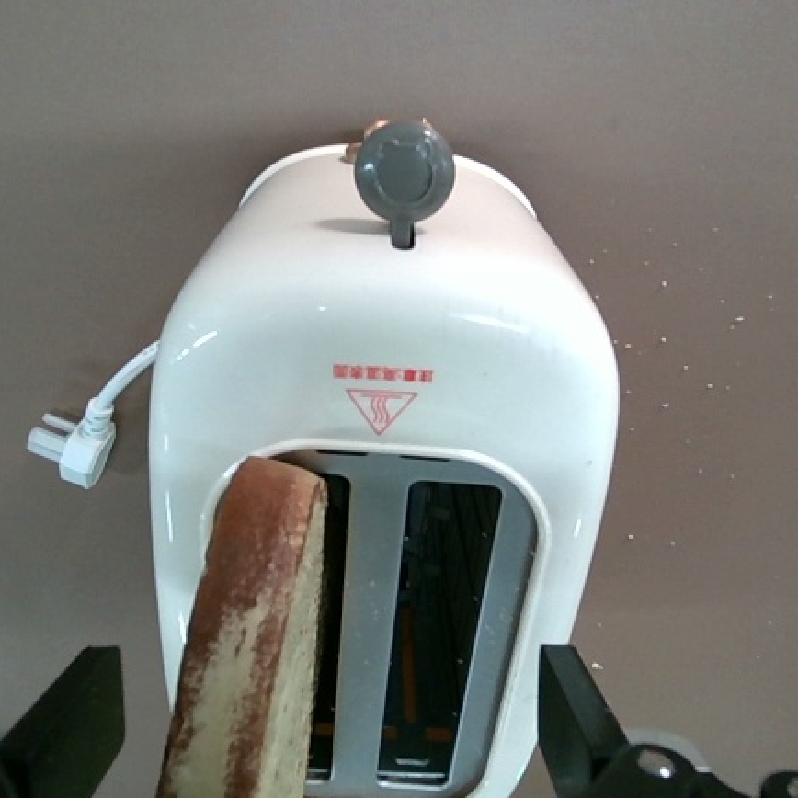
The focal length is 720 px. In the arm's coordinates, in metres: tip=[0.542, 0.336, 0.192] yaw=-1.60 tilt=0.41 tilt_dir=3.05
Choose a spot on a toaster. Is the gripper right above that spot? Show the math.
Toaster: pixel (390, 330)
Going straight down, the gripper lands at: (343, 541)
Offset right in the image ≈ 0.014 m
Offset up in the image ≈ 0.066 m
Image right, in the arm's axes = (cos(yaw), sin(yaw)) = (cos(-1.60), sin(-1.60)) = (-0.029, -1.000)
Image up, in the arm's axes = (-sin(yaw), cos(yaw)) = (1.000, -0.029)
Move = offset right × image right + offset up × image up = 0.014 × (-0.029, -1.000) + 0.066 × (1.000, -0.029) = (0.066, -0.016) m
New position = tip + move = (0.542, 0.336) + (0.066, -0.016) = (0.608, 0.320) m
Distance to move = √(0.066² + (-0.016)²) = 0.068 m
Lined up (within 0.02 m)? 0.068 ≥ 0.02, so no
